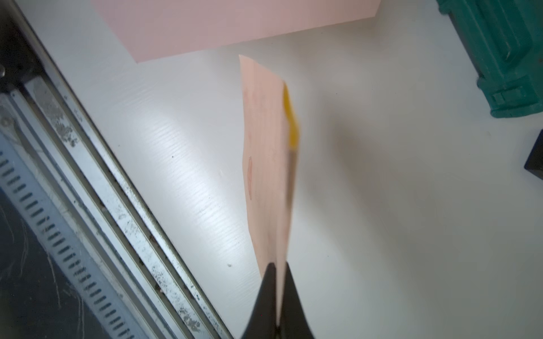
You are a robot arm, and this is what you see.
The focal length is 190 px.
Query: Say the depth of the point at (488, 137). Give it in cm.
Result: Approximately 29.9 cm.
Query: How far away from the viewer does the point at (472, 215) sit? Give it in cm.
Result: Approximately 30.3 cm.
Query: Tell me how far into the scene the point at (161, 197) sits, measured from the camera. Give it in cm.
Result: Approximately 25.8 cm.
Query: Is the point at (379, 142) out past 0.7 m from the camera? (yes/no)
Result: No.
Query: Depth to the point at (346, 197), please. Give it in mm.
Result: Approximately 281 mm.
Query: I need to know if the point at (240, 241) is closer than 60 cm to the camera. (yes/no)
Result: Yes.
